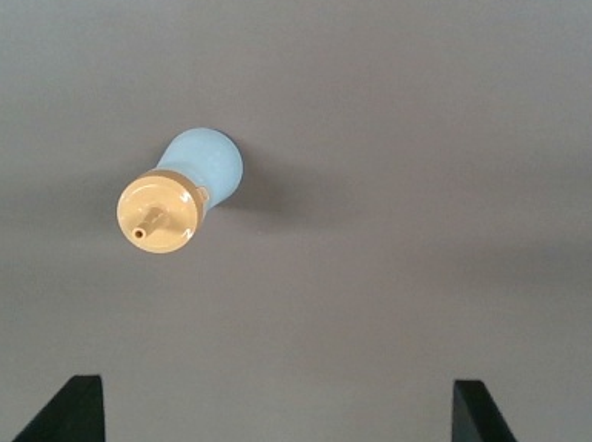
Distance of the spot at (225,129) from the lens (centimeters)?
approx. 53.3 centimeters
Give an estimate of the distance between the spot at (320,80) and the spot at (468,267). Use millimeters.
approx. 220 millimeters
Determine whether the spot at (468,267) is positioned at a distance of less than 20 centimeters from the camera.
no
